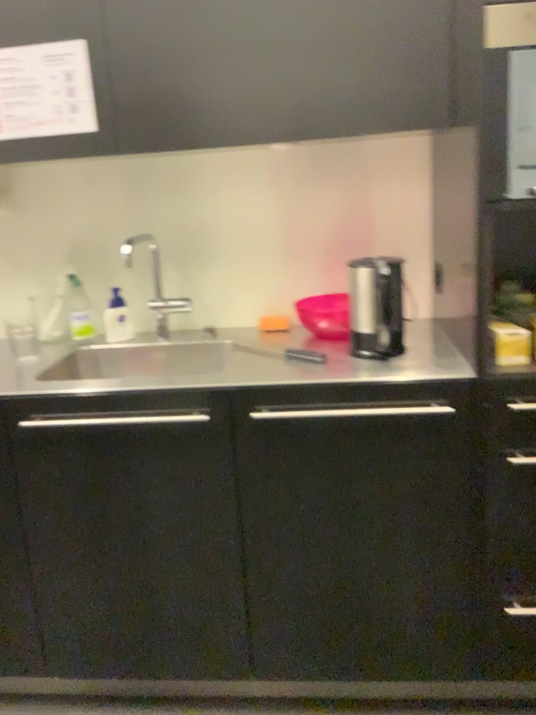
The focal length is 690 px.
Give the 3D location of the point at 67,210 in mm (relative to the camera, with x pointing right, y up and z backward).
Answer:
(-627, 460, -2124)

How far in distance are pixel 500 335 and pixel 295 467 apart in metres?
0.60

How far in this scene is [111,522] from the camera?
5.63 feet

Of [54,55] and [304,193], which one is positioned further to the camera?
[304,193]

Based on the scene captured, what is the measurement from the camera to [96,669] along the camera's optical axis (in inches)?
73.4

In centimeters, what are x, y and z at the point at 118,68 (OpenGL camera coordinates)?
(-37, 71, -166)

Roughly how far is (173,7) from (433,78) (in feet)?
2.10

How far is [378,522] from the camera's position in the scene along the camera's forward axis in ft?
5.41

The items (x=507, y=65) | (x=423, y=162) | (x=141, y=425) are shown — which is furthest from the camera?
(x=423, y=162)

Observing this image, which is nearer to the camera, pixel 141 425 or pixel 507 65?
pixel 507 65

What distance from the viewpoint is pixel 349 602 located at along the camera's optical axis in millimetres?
1722

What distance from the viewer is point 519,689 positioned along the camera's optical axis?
1.70m

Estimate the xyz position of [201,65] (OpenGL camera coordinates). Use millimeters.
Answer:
(-160, 709, -1644)

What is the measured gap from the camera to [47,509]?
5.65ft

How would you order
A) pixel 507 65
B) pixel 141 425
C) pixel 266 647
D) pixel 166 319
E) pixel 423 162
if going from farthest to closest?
1. pixel 166 319
2. pixel 423 162
3. pixel 266 647
4. pixel 141 425
5. pixel 507 65

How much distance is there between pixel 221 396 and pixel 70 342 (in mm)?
775

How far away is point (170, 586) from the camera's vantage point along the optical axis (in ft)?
5.74

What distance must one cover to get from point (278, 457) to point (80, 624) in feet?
2.35

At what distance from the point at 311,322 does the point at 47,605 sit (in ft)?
3.42

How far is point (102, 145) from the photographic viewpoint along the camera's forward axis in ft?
5.62

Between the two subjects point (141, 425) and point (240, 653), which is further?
point (240, 653)

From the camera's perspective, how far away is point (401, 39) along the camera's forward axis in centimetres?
158

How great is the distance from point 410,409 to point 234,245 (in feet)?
2.73
